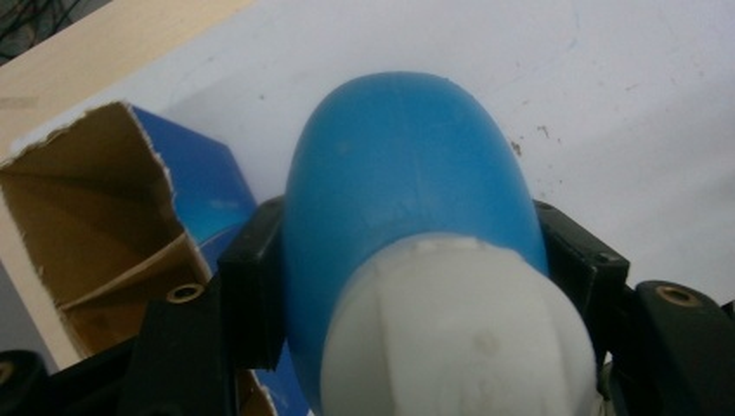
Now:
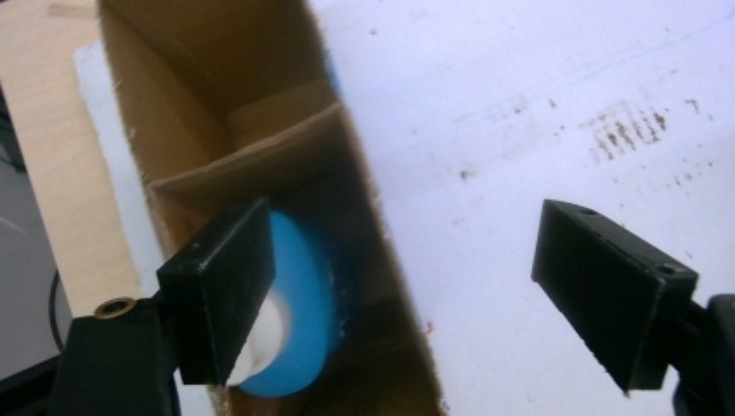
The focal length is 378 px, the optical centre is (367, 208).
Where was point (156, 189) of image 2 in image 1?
[65, 311]
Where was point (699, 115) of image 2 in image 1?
[549, 139]
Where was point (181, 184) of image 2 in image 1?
[83, 302]
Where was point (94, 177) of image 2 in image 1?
hidden
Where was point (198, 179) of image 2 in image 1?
[95, 296]
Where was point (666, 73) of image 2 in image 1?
[519, 104]
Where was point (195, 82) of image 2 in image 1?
[106, 182]
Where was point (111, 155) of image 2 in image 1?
hidden
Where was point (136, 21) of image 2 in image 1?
[33, 171]
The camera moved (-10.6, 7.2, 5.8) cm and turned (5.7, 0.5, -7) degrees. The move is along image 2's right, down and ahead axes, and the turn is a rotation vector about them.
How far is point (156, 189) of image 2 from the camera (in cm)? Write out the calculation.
Same point in image 1: (65, 311)
Lens distortion: small
Without the rotation = (65, 311) rotated by (-5.7, -0.5, 7) degrees = (38, 314)
Parallax in y = 314 − 189 = 125 px
Pixels from centre = 314 − 208 = 106 px
Depth = (focal length × move down − pixels from centre × move ahead) ÷ parallax = (378 × 7.2 − 106 × 5.8) ÷ 125 = (2721.6 − 614.8) ÷ 125 = 2106.8 ÷ 125 = 16.9 cm
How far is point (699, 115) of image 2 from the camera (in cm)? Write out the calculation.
Same point in image 1: (549, 139)
Lens distortion: small
Without the rotation = (549, 139) rotated by (-5.7, -0.5, 7) degrees = (548, 199)
Parallax in x = 548 − 699 = -151 px
Pixels from centre = 548 − 367 = 181 px
Depth = (focal length × move right − pixels from centre × move ahead) ÷ parallax = (378 × (-10.6) − 181 × 5.8) ÷ (-151) = (-4006.8 − 1049.8) ÷ (-151) = -5056.6 ÷ (-151) = 33.5 cm
